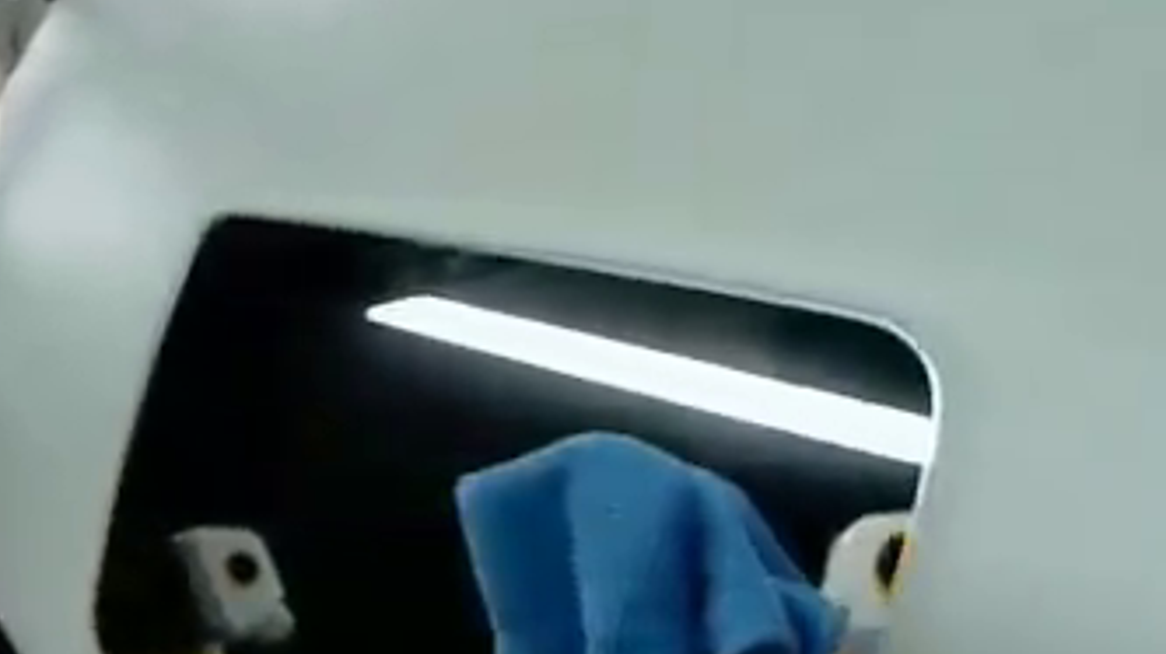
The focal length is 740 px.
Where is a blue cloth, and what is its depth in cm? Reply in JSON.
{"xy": [639, 585], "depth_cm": 10.6}
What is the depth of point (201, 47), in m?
0.276
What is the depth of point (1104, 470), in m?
0.113
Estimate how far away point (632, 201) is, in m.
0.164
